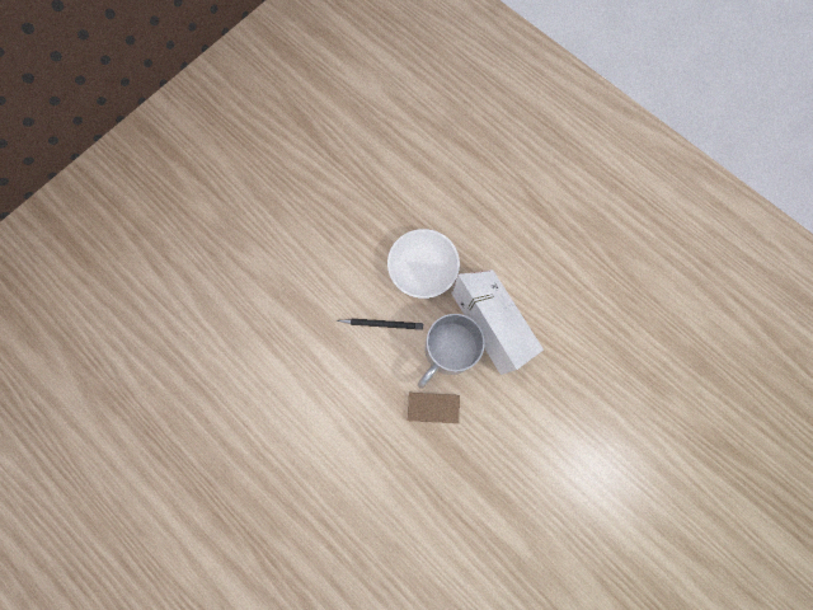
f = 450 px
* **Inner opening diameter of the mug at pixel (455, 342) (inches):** 2.7
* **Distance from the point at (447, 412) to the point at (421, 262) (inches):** 8.3
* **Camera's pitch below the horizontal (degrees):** 78
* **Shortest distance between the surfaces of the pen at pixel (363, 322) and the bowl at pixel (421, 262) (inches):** 1.4
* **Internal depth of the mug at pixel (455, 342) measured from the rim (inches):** 2.3
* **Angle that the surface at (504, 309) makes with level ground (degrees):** 54
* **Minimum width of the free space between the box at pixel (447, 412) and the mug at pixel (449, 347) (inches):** 0.6
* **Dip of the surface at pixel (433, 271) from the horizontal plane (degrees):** 2
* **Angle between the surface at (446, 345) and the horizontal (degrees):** 0
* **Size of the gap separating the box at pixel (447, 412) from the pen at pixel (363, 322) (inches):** 3.4
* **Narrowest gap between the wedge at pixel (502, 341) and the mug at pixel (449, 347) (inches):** 0.2
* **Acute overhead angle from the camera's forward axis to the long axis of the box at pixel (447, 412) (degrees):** 85
